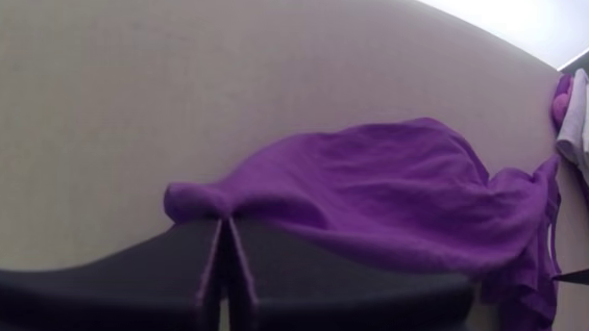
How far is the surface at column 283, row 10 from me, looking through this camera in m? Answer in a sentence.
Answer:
The surface at column 283, row 10 lies at roughly 0.340 m from the camera.
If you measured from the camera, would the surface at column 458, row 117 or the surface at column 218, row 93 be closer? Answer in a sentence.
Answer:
Comparing how far the surface at column 458, row 117 and the surface at column 218, row 93 are from the camera, the nearer is the surface at column 218, row 93.
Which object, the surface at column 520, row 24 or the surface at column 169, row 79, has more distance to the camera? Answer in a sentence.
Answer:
Of the surface at column 520, row 24 and the surface at column 169, row 79, the more distant from the viewpoint is the surface at column 520, row 24.
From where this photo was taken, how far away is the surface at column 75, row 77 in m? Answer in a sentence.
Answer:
The surface at column 75, row 77 sits 0.236 m from the camera.
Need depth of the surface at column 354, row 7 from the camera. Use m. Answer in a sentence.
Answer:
The surface at column 354, row 7 lies at roughly 0.386 m from the camera.
